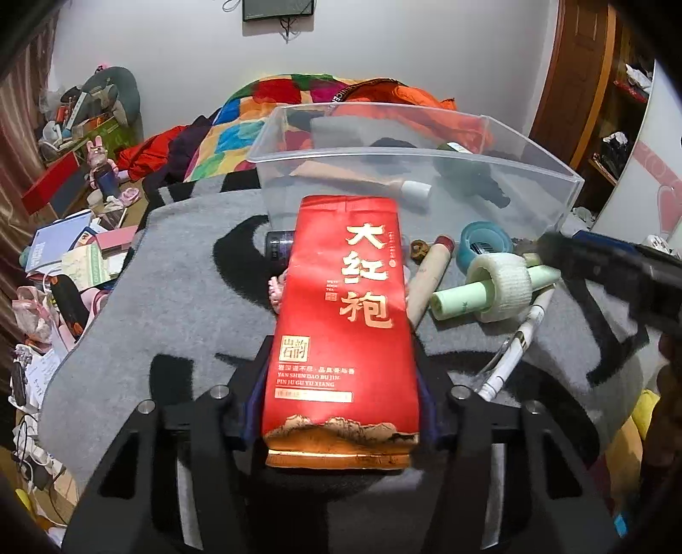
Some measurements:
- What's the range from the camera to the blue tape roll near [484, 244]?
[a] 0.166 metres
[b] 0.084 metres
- [a] 0.166 metres
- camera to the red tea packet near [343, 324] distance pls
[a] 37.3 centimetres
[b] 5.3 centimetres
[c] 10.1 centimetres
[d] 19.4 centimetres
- [c] 10.1 centimetres
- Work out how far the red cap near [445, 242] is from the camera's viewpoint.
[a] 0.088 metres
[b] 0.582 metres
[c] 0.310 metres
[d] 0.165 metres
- [d] 0.165 metres
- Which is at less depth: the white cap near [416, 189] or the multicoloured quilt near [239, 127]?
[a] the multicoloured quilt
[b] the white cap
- [b] the white cap
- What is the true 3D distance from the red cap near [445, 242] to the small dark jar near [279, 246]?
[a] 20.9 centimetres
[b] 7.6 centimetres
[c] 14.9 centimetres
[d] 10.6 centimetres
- [d] 10.6 centimetres
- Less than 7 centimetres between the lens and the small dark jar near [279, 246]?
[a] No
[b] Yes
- [a] No
